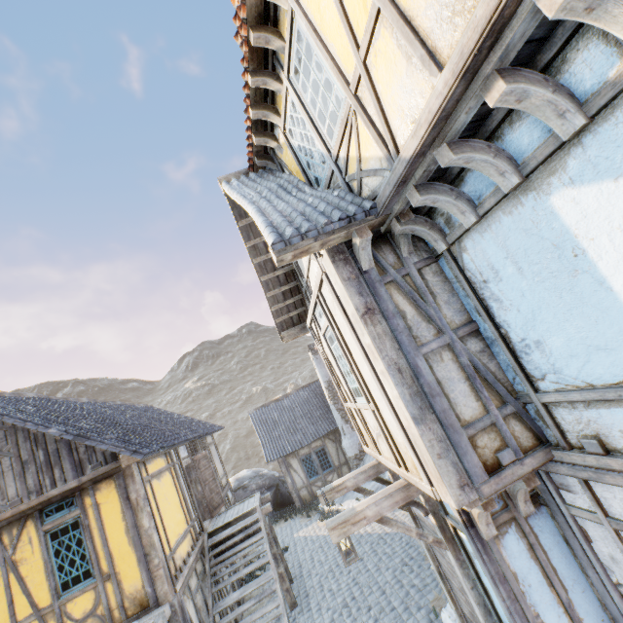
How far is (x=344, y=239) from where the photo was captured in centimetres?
347

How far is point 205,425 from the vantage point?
1633cm

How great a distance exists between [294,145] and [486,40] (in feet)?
11.2

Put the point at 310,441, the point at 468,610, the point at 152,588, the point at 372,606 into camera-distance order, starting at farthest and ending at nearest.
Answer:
1. the point at 310,441
2. the point at 372,606
3. the point at 152,588
4. the point at 468,610

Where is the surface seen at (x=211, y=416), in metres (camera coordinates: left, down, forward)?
(22.56, 23.66, 70.44)

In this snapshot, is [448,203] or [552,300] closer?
[552,300]

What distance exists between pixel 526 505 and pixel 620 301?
8.48ft

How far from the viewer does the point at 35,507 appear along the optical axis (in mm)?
6559

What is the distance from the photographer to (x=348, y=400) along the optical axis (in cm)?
604

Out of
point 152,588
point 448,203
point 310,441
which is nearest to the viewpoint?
point 448,203

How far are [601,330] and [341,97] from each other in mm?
3147

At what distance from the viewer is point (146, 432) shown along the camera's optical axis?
8836mm

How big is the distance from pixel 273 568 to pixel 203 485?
4467 millimetres

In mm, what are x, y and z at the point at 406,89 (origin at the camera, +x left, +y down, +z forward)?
(-739, -1732, 2426)

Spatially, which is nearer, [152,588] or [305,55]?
[305,55]

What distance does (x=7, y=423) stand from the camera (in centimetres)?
624

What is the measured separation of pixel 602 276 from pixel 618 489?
6.31ft

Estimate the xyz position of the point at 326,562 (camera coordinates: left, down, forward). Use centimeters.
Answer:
(-54, 893, 1110)

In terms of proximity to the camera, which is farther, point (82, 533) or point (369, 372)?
point (82, 533)

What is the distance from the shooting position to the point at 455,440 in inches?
122

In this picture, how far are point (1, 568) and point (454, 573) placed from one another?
8.51 meters

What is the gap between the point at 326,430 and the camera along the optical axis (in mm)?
18203

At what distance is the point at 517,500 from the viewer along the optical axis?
3.44m
